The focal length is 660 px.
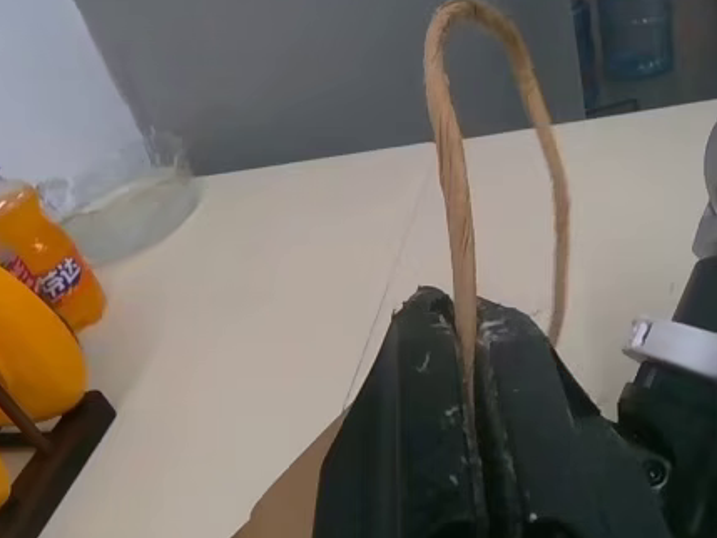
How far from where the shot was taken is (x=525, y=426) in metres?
0.06

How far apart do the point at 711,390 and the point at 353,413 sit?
12.1cm

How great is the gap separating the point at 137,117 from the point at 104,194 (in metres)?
0.13

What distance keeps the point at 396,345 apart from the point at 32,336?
0.33 meters

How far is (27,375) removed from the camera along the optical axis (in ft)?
1.20

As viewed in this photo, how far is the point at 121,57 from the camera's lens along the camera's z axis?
748mm

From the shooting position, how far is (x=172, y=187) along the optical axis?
2.095 feet

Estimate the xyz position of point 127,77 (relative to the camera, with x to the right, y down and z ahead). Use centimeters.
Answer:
(-26.1, -21.8, 75.9)

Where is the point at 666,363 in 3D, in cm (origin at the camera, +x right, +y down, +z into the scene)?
(8.2, 2.5, 17.2)

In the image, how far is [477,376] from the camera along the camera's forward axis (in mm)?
71

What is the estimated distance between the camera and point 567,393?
6.8 cm

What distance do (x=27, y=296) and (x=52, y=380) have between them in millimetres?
58

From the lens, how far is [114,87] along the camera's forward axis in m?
0.76

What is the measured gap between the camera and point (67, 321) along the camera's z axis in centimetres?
51.8

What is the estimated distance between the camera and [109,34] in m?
0.73

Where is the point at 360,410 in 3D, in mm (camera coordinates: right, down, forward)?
(0, 15, 70)

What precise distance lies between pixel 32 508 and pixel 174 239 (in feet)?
0.99
